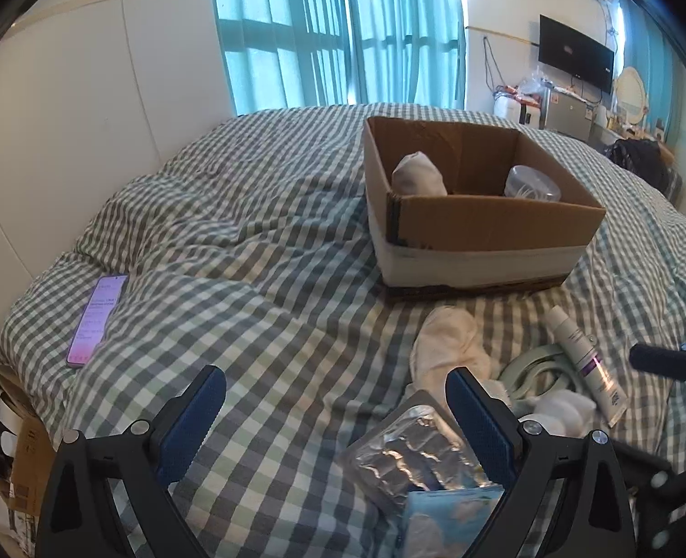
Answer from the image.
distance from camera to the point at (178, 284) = 207mm
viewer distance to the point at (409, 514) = 101mm
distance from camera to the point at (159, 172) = 473mm
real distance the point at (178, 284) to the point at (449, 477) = 244mm
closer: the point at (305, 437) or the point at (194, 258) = the point at (305, 437)
